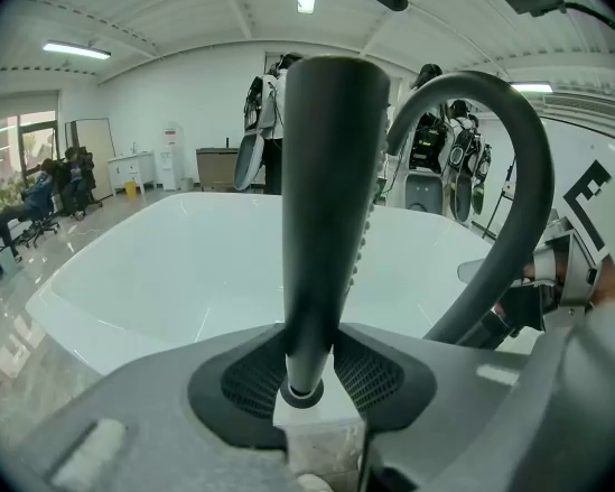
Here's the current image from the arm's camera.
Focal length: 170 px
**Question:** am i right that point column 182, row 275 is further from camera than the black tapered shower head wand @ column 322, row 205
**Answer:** Yes

